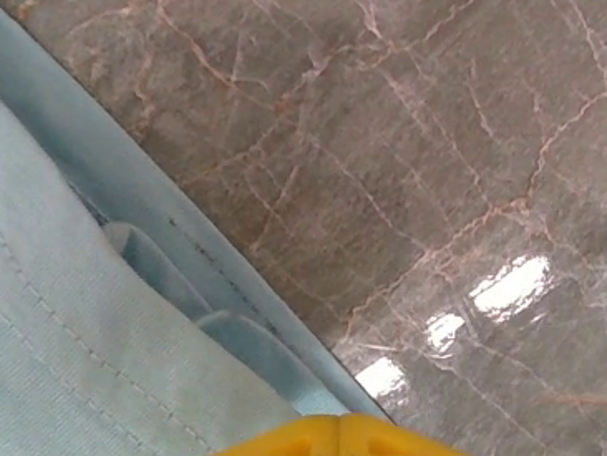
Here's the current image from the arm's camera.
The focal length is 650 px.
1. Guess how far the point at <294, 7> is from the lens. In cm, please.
11.0 cm
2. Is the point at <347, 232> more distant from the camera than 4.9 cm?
yep
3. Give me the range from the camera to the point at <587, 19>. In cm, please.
11.3 cm
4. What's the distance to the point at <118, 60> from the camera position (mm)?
111 mm
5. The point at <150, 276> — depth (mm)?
118 mm
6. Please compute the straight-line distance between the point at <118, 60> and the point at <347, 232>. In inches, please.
2.0 in
